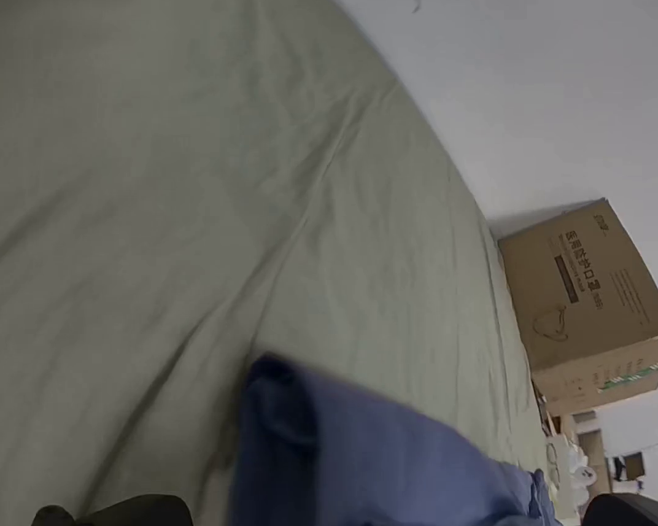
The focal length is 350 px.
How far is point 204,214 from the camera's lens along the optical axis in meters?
0.171

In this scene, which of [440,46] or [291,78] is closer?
[291,78]

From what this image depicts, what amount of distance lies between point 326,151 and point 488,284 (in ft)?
1.878

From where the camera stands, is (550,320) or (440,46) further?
(550,320)

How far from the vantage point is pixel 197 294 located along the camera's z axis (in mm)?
148

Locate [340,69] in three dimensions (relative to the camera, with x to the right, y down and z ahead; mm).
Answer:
(6, -285, 470)

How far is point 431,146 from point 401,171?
429 millimetres

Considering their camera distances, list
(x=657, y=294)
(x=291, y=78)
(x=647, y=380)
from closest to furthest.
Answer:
(x=291, y=78)
(x=657, y=294)
(x=647, y=380)

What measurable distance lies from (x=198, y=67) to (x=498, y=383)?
56.9 centimetres

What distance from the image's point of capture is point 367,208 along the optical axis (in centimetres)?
33.0

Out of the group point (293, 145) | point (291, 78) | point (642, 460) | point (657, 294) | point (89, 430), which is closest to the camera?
point (89, 430)

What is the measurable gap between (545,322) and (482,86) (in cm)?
75.6

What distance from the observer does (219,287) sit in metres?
0.159

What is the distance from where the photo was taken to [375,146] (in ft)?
1.431

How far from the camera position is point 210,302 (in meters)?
0.152

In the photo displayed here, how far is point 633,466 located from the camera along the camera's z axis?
180.1 centimetres

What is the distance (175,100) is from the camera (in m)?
0.185

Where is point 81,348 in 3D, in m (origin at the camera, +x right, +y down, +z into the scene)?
(-0.086, 0.024, 0.100)

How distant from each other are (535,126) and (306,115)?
95.3cm

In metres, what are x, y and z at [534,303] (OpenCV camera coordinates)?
(0.679, 0.114, 1.020)

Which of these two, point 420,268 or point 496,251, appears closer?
point 420,268

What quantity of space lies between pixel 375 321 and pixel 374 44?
34.42 inches

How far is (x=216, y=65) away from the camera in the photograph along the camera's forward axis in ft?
0.758
